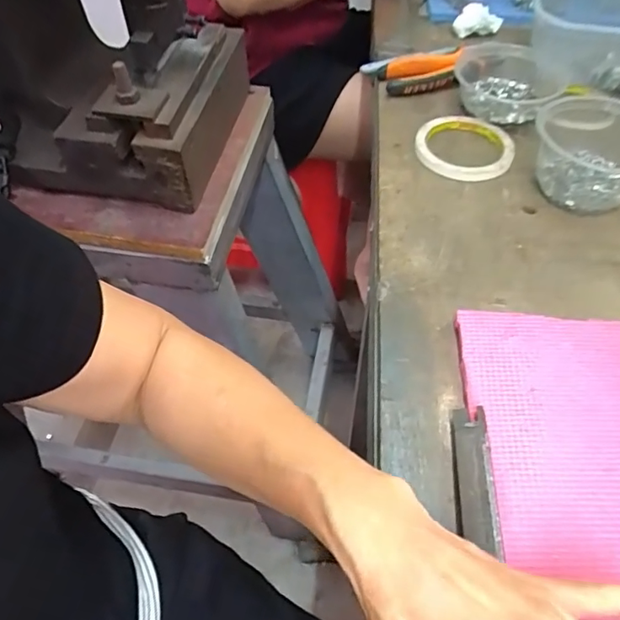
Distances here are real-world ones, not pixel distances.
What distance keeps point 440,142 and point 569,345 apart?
0.258 meters

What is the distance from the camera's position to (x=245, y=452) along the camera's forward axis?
0.940ft

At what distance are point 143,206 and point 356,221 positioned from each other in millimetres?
1016

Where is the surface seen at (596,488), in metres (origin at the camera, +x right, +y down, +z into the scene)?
(0.174, 0.108, 0.315)

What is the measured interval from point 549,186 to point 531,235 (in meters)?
0.063

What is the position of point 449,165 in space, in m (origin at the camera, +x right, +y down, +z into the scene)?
(0.137, -0.142, 0.513)

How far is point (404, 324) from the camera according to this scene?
405 millimetres

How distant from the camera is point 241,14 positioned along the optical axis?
2.568 feet

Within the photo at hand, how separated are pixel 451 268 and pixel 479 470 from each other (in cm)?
17.8

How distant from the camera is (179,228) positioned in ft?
1.700

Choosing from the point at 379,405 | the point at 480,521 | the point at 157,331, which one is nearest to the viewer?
the point at 480,521

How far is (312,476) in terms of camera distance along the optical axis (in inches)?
10.09

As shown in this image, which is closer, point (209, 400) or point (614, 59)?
point (209, 400)

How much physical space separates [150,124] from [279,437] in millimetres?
328

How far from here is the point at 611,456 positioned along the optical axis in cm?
32.7

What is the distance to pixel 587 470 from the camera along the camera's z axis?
32.3 cm

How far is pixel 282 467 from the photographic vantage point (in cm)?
26.6

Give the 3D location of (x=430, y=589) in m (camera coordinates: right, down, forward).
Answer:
(0.049, 0.115, 0.214)

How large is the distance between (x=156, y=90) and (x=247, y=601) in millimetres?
471

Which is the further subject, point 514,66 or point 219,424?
point 514,66

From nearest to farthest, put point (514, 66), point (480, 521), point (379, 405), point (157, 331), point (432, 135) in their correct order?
point (480, 521) → point (157, 331) → point (379, 405) → point (432, 135) → point (514, 66)

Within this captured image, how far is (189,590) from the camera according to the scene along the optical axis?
1.407 ft

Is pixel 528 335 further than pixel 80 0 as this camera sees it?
No
